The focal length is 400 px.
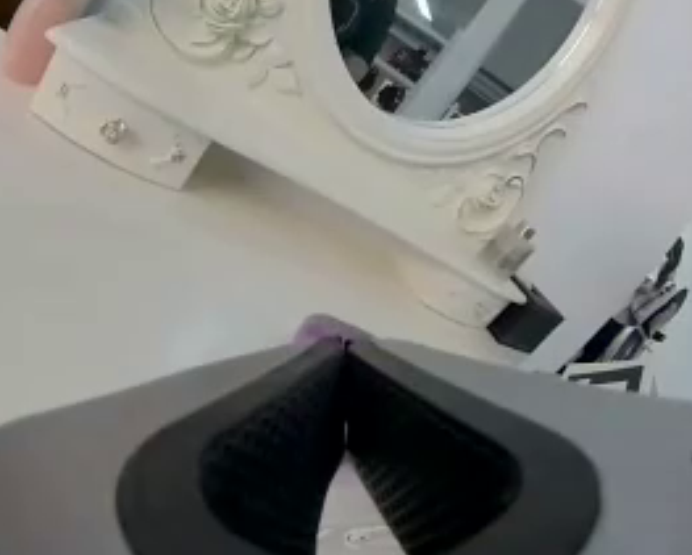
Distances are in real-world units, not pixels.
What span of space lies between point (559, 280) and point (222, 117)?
0.734 meters

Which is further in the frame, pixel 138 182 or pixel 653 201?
pixel 653 201

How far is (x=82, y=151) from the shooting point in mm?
322

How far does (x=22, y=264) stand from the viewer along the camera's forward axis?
0.216 m

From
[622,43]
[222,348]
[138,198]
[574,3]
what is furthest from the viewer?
[574,3]

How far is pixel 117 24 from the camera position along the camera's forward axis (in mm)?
342

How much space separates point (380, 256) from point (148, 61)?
1.452ft

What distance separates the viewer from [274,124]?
1.560 feet

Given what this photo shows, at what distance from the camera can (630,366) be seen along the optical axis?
0.755 ft

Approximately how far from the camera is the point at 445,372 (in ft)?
0.327

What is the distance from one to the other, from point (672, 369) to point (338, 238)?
3.699 metres

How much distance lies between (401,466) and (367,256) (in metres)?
0.520

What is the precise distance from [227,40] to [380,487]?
448mm

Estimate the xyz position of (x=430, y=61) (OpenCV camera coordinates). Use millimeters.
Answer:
(693, -1670, 2774)

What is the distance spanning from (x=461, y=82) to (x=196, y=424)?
3265 millimetres

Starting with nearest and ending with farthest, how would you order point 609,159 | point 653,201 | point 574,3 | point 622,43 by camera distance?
point 622,43 → point 609,159 → point 653,201 → point 574,3

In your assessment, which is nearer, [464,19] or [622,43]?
[622,43]

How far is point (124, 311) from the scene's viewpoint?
25.7cm

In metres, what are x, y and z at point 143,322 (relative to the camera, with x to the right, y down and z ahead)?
(-0.137, 0.036, 0.264)

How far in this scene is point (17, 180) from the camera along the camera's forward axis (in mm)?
247

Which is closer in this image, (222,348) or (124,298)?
(124,298)

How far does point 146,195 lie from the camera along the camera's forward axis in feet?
1.156

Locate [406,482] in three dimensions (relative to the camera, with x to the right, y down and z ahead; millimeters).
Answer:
(15, 51, 99)
